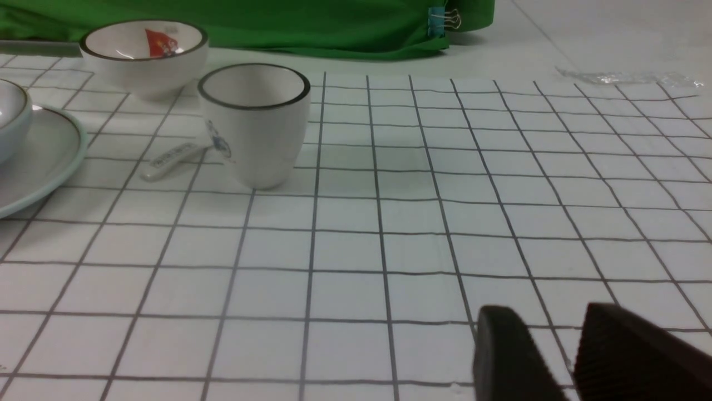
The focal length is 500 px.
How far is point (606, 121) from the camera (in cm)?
53.4
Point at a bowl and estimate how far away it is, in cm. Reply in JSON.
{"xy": [152, 73], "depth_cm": 45.9}
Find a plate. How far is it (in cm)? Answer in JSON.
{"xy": [48, 157], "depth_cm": 39.1}
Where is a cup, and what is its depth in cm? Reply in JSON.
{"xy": [253, 95], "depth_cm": 39.7}
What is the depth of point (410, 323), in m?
0.300
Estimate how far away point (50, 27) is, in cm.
59.3
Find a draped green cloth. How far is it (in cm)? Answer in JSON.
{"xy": [371, 29], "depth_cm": 62.8}
